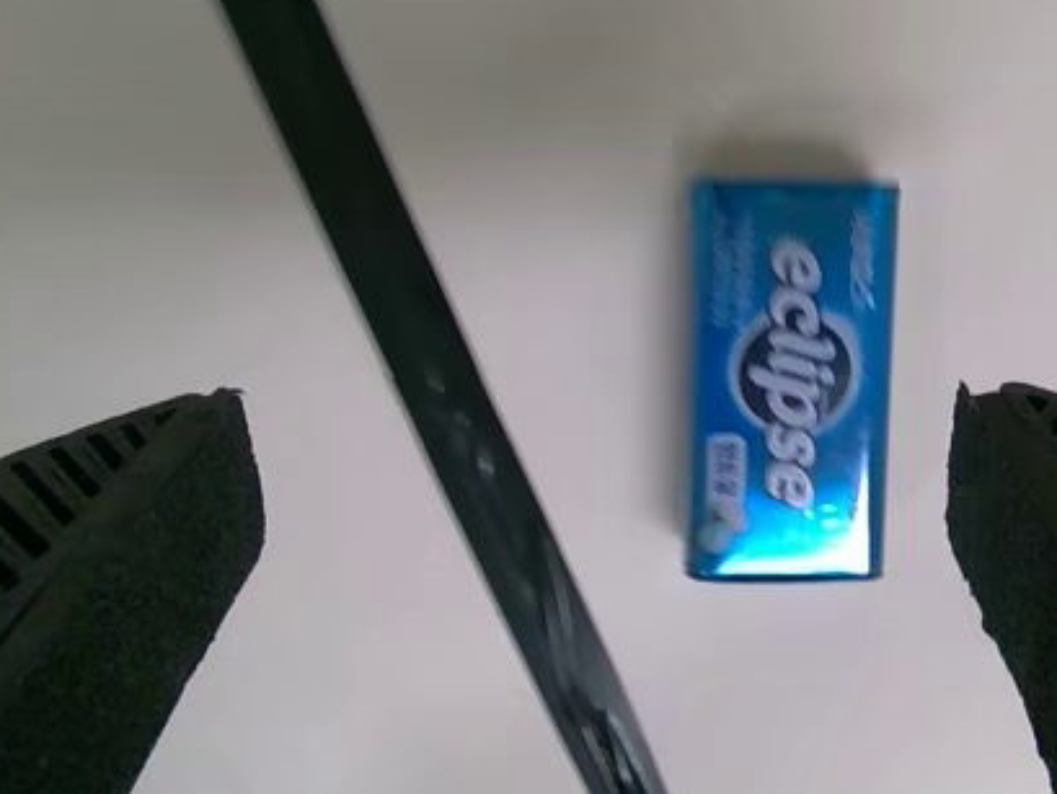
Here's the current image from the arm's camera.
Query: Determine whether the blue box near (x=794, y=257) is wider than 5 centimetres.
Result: nope
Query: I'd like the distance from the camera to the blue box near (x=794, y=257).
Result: approximately 19.0 centimetres
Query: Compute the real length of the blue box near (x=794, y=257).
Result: approximately 7.5 centimetres
